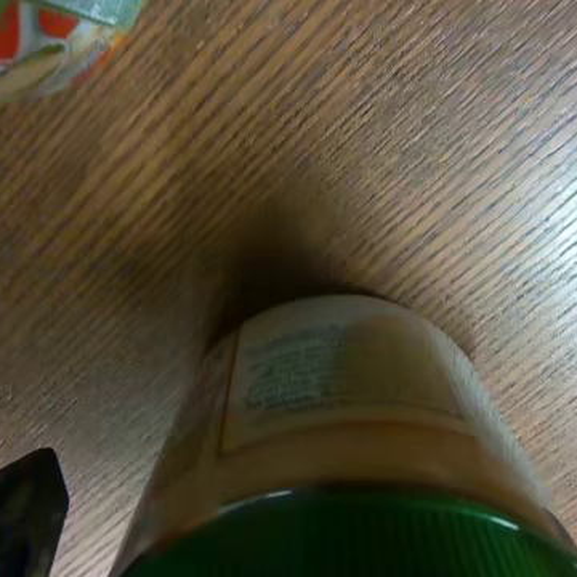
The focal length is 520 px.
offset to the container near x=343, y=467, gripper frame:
1mm to the right, then 28mm up, then 27mm back
